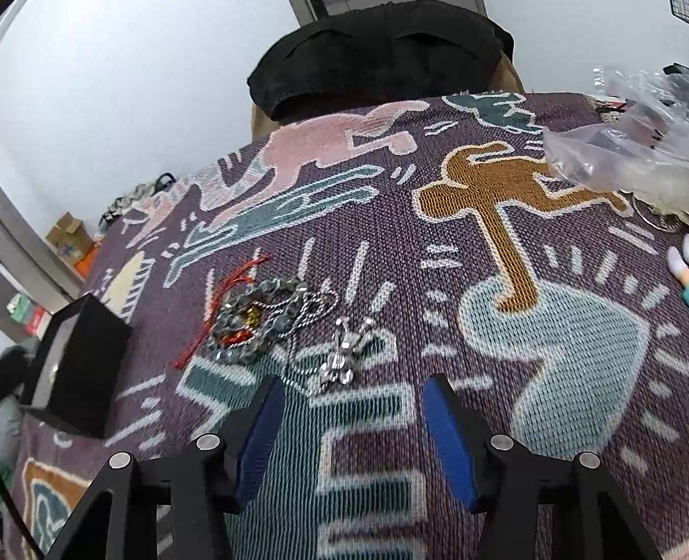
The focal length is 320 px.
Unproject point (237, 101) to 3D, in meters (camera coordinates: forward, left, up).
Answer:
(1.384, 0.554, 0.937)

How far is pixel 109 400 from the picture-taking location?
7.95 inches

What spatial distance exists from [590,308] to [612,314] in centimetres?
1.4

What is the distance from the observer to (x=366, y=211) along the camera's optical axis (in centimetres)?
24.5

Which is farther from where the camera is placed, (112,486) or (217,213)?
(217,213)

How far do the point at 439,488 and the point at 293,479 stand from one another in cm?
6.9

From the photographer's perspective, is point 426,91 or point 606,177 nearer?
point 606,177

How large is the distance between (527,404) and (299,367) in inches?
4.77

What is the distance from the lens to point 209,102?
1367 mm

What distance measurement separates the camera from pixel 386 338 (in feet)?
0.544

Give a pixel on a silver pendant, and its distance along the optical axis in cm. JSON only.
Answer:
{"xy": [345, 356], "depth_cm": 15.7}

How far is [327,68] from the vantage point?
18.10 inches

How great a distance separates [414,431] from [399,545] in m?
0.054

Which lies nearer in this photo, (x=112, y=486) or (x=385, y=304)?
(x=112, y=486)

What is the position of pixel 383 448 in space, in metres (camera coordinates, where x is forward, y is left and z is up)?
(0.128, -0.017, -0.076)

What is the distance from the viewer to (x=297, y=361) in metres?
0.174

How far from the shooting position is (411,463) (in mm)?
119

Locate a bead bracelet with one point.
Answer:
[253,320]

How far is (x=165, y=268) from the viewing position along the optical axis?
30.4cm
